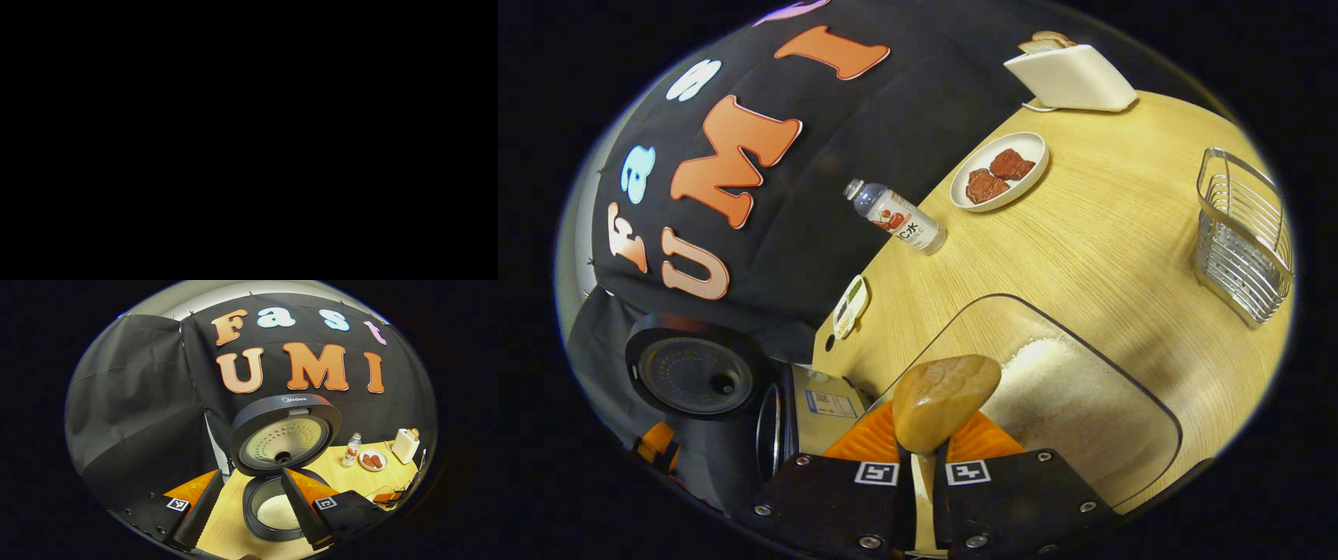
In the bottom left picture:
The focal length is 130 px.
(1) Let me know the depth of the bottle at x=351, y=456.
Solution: Seen from the camera, the bottle at x=351, y=456 lies at a depth of 41.0 centimetres.
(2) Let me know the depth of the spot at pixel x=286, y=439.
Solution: Seen from the camera, the spot at pixel x=286, y=439 lies at a depth of 25.9 centimetres.
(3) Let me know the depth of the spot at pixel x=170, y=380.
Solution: Seen from the camera, the spot at pixel x=170, y=380 lies at a depth of 68.9 centimetres.
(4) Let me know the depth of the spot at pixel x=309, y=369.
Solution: Seen from the camera, the spot at pixel x=309, y=369 lies at a depth of 56.5 centimetres.
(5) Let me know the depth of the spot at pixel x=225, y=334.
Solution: Seen from the camera, the spot at pixel x=225, y=334 lies at a depth of 67.5 centimetres.
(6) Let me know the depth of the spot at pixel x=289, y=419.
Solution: Seen from the camera, the spot at pixel x=289, y=419 lies at a depth of 20.5 centimetres.
